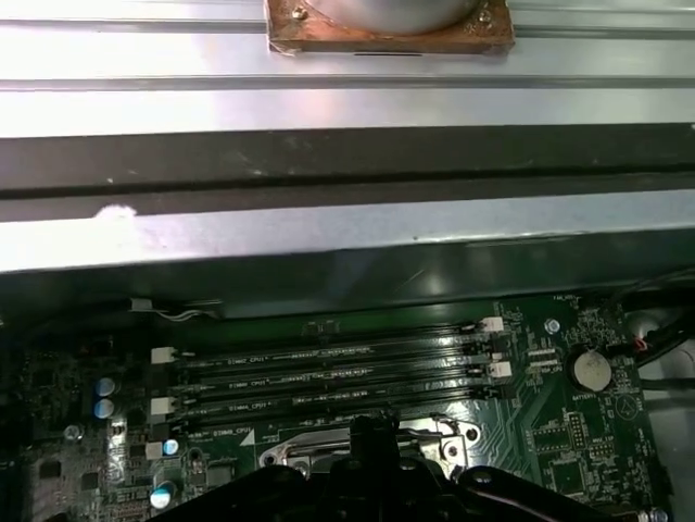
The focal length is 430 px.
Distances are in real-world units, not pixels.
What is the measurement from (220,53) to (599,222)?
25.4 centimetres

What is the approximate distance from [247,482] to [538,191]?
0.292 ft

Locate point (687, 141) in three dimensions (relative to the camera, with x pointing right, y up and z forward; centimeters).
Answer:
(5.8, 2.1, 7.2)

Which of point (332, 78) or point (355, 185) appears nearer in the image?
point (355, 185)

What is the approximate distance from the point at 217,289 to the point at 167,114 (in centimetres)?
13.8

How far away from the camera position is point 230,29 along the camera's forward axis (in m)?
0.264

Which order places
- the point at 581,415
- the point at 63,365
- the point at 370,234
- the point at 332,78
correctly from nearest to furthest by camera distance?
the point at 370,234, the point at 63,365, the point at 581,415, the point at 332,78

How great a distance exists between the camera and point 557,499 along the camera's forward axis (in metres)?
0.097

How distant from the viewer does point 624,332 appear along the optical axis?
0.751ft

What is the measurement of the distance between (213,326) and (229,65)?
6.28 inches

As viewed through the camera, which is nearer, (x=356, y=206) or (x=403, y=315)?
(x=356, y=206)

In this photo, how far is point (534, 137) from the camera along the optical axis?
6.8 centimetres

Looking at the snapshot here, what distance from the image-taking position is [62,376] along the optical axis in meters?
0.190

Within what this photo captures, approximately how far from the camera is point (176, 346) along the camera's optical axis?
198 mm

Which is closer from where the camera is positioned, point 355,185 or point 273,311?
point 355,185

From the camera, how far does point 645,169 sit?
71 millimetres

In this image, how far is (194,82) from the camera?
0.819 ft

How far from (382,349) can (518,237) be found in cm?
14.9

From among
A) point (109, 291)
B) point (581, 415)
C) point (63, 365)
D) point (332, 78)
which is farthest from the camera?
point (332, 78)

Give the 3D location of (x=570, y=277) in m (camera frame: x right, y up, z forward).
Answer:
(0.099, -0.005, 0.188)

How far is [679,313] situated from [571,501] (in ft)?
0.704

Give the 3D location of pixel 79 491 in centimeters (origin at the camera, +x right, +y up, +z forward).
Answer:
(-11.3, -9.5, 18.1)

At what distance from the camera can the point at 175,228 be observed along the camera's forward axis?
0.194ft
